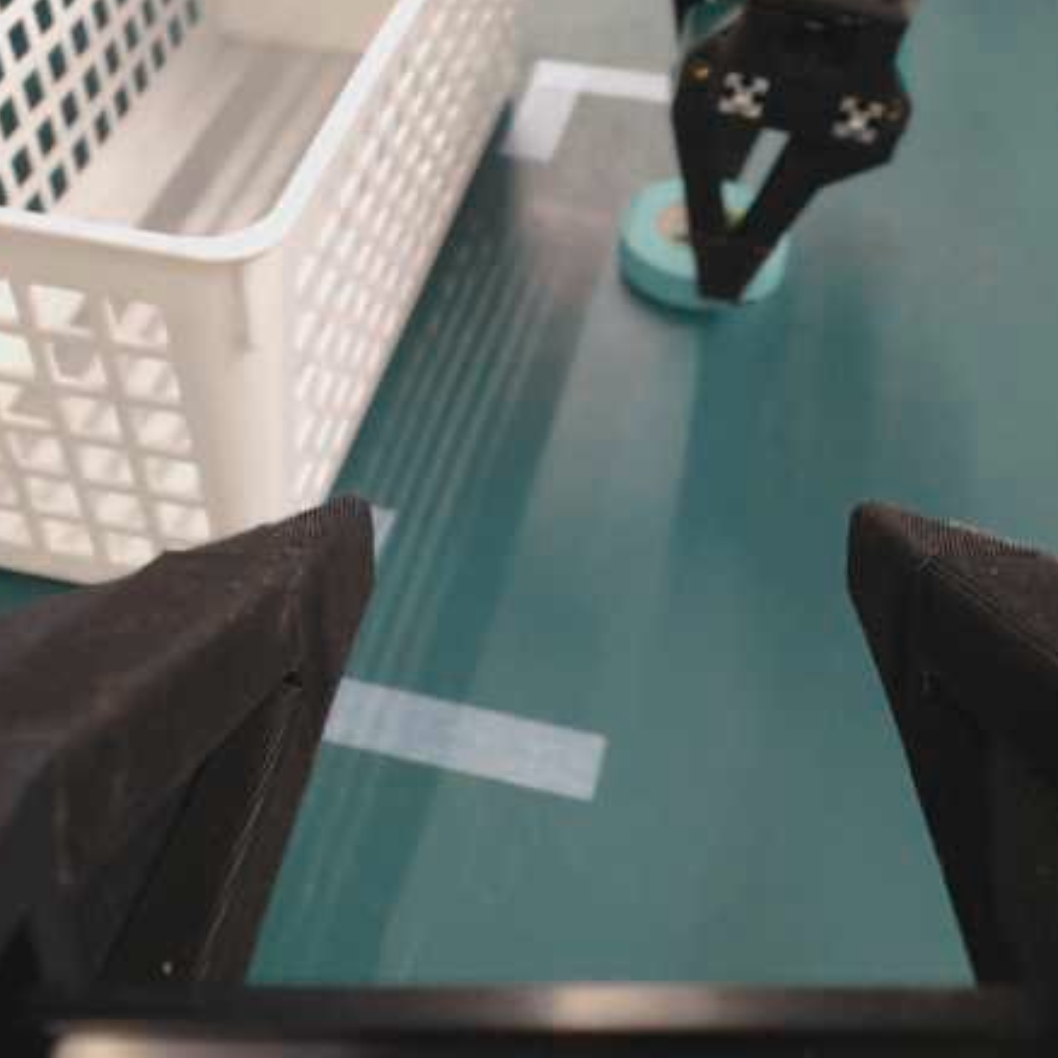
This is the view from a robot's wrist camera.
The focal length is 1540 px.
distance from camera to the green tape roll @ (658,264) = 0.465 metres.
